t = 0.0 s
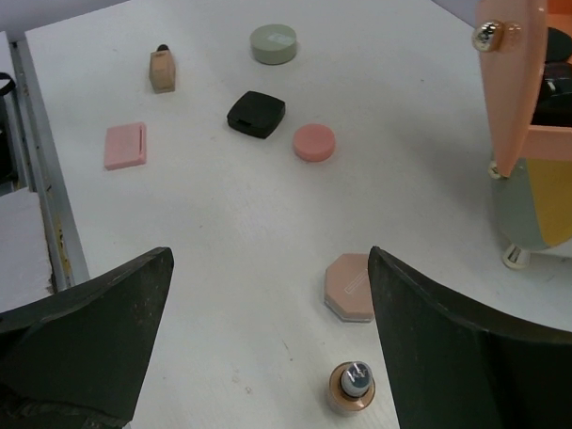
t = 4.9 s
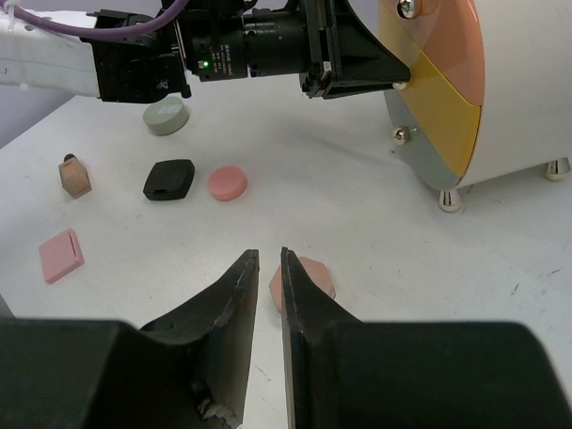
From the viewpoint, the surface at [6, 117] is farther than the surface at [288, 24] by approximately 44 cm.
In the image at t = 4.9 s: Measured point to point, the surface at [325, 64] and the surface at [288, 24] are 5 cm apart.
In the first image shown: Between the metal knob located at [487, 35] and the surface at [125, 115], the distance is 48 cm.
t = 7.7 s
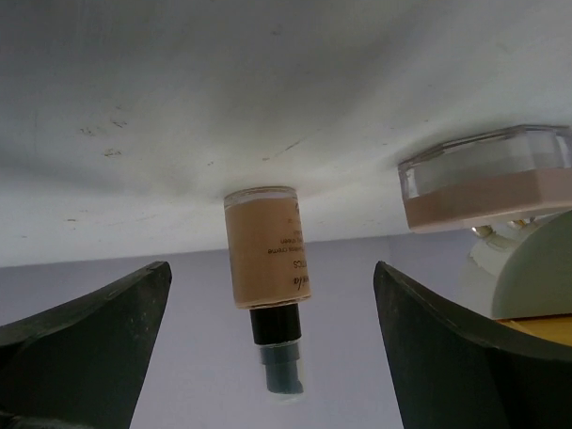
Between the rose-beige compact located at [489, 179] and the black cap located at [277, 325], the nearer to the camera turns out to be the rose-beige compact.
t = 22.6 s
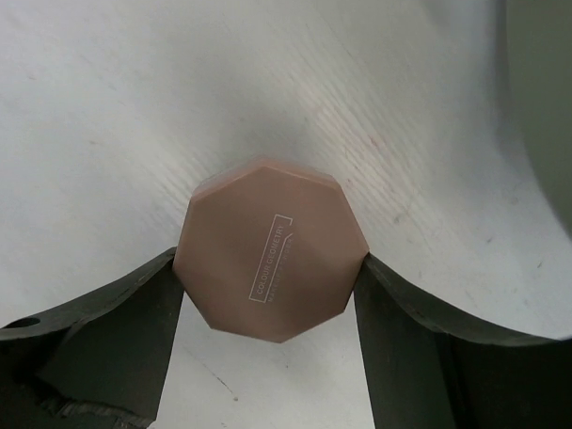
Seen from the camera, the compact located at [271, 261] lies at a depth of 13 cm.
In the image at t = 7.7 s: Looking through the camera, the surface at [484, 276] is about 34 cm away.
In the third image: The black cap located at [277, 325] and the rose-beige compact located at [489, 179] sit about 11 cm from each other.
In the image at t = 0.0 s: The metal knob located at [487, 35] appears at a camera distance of 28 cm.
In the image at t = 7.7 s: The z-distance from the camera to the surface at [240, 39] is 7 cm.
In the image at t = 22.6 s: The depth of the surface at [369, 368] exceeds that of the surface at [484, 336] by 6 cm.
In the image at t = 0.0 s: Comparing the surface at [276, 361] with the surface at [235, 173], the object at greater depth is the surface at [235, 173].
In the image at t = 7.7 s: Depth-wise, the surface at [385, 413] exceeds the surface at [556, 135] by 55 cm.
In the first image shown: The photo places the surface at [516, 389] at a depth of 6 cm.
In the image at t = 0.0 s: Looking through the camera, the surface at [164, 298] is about 14 cm away.
